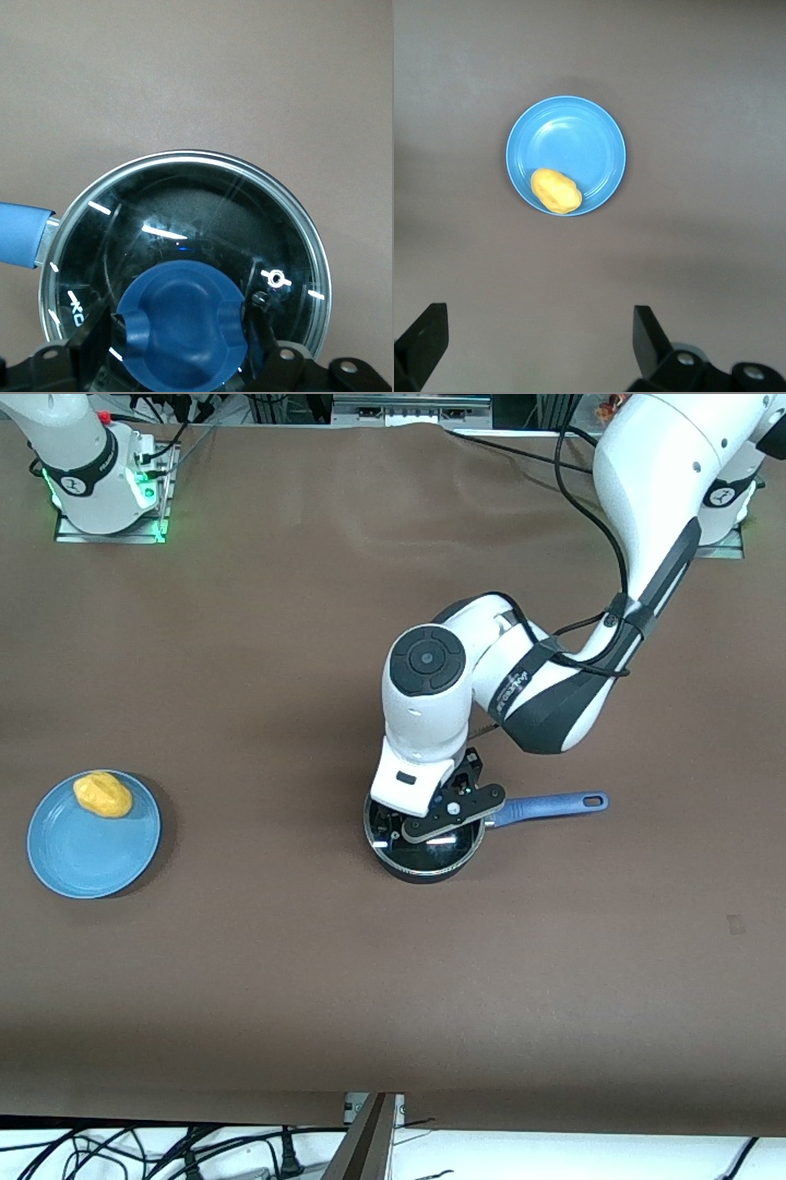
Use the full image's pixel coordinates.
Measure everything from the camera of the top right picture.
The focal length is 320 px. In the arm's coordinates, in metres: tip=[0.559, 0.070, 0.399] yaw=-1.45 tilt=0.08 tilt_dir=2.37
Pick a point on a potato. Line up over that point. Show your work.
Potato: at (556, 191)
Going straight down, the gripper lands at: (568, 198)
Offset right in the image ≈ -0.021 m
Offset up in the image ≈ 0.013 m
Image right, in the arm's axes = (cos(yaw), sin(yaw)) = (cos(-1.45), sin(-1.45)) = (0.121, -0.993)
Image up, in the arm's axes = (-sin(yaw), cos(yaw)) = (0.993, 0.121)
Move = offset right × image right + offset up × image up = -0.021 × (0.121, -0.993) + 0.013 × (0.993, 0.121) = (0.010, 0.022) m
New position = tip + move = (0.559, 0.070) + (0.010, 0.022) = (0.569, 0.092) m
Distance to move = √(0.010² + 0.022²) = 0.024 m
Already lined up (within 0.02 m)? 0.024 ≥ 0.02, so no
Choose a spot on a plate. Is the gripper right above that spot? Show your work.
Plate: at (570, 134)
Going straight down, the gripper lands at: (568, 198)
Offset right in the image ≈ 0.002 m
Offset up in the image ≈ 0.101 m
Image right, in the arm's axes = (cos(yaw), sin(yaw)) = (cos(-1.45), sin(-1.45)) = (0.121, -0.993)
Image up, in the arm's axes = (-sin(yaw), cos(yaw)) = (0.993, 0.121)
Move = offset right × image right + offset up × image up = 0.002 × (0.121, -0.993) + 0.101 × (0.993, 0.121) = (0.101, 0.010) m
New position = tip + move = (0.559, 0.070) + (0.101, 0.010) = (0.660, 0.080) m
Distance to move = √(0.101² + 0.010²) = 0.101 m
Lined up (within 0.02 m)? 0.101 ≥ 0.02, so no
